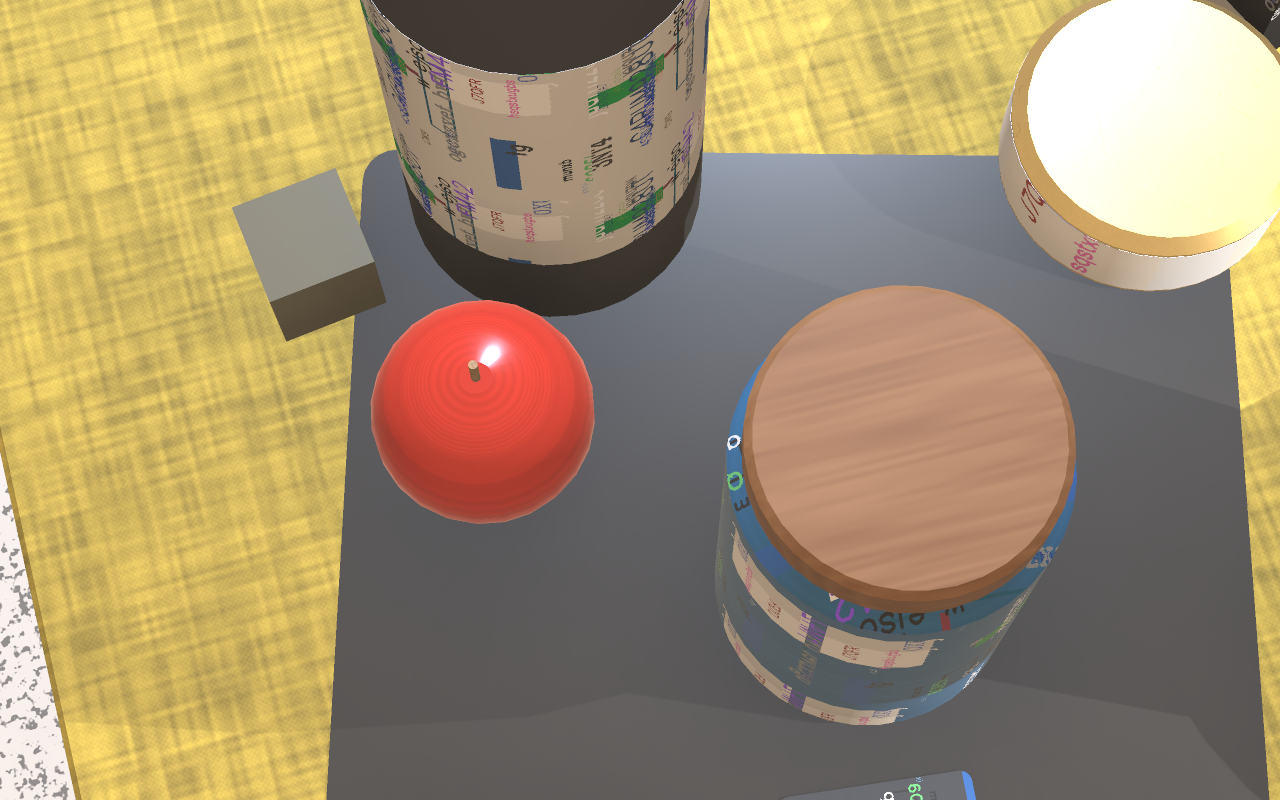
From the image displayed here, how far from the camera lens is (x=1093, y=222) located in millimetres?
651

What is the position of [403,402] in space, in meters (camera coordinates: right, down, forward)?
(-0.063, 0.001, 0.616)

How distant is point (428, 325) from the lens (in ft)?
2.054

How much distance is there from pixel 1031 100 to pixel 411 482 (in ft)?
0.686

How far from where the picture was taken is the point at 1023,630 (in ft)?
2.123

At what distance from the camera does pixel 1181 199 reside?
65.2cm

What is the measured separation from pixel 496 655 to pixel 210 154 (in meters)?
0.179

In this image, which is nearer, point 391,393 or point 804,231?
point 391,393

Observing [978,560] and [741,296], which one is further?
[741,296]

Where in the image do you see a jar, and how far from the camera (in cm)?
[890, 501], 52.0 cm

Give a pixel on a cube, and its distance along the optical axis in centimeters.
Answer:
(310, 254), 65.2 centimeters

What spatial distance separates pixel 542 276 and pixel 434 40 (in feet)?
0.433

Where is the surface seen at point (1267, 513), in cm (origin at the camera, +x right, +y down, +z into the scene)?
(17.9, 3.2, 65.8)

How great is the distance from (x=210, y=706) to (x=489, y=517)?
0.315 feet

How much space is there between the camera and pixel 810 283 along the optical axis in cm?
68.2

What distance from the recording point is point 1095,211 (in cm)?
65.1

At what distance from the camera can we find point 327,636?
648 millimetres

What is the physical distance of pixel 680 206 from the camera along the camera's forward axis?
0.654 meters

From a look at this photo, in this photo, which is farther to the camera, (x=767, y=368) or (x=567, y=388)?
(x=567, y=388)
